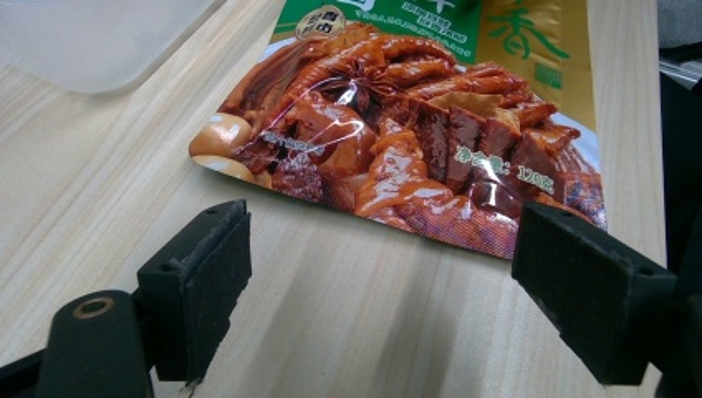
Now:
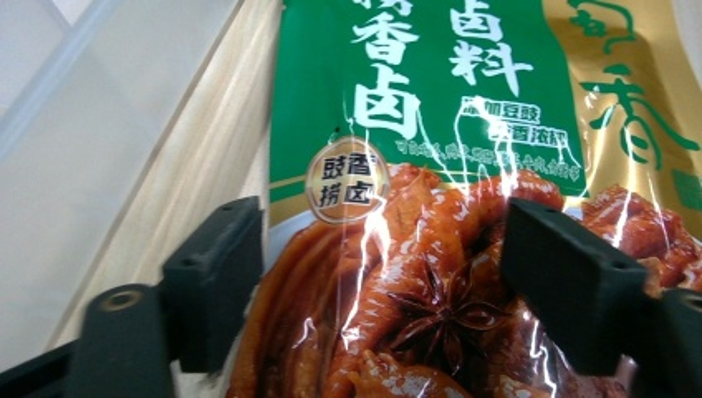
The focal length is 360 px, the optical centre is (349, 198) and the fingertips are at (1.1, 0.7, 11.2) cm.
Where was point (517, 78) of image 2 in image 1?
out of view
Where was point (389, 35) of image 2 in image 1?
out of view
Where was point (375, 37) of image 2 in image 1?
out of view
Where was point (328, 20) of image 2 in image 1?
out of view
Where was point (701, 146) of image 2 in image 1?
[570, 56]
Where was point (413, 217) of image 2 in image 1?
[354, 42]
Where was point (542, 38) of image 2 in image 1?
out of view
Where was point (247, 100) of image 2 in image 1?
out of view
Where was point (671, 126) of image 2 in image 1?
[551, 42]
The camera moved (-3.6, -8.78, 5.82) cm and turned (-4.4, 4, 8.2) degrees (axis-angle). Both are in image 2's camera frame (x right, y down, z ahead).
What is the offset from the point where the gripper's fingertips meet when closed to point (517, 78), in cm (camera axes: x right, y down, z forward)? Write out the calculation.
Match in image 1: out of view, so can't triangulate
Depth ≈ 12.1 cm
Right of the camera = (x − centre x) × depth ÷ focal length = (517 − 349) × 12.1 ÷ 360 = 5.6 cm
Down from the camera = (y − centre y) × depth ÷ focal length = (78 − 198) × 12.1 ÷ 360 = -4.0 cm
From the fingertips = (right, down, depth) − fingertips = (5.6, -4.0, 12.1) − (1.1, 0.7, 11.2) = (4.5, -4.7, 0.9) cm
Would the fingertips close on that exact spot? no
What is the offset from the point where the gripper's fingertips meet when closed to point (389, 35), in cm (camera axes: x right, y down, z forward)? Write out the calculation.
Match in image 1: out of view, so can't triangulate
Depth ≈ 12.4 cm
Right of the camera = (x − centre x) × depth ÷ focal length = (389 − 349) × 12.4 ÷ 360 = 1.4 cm
Down from the camera = (y − centre y) × depth ÷ focal length = (35 − 198) × 12.4 ÷ 360 = -5.6 cm
From the fingertips = (right, down, depth) − fingertips = (1.4, -5.6, 12.4) − (1.1, 0.7, 11.2) = (0.3, -6.3, 1.2) cm
Would the fingertips close on that exact spot? no
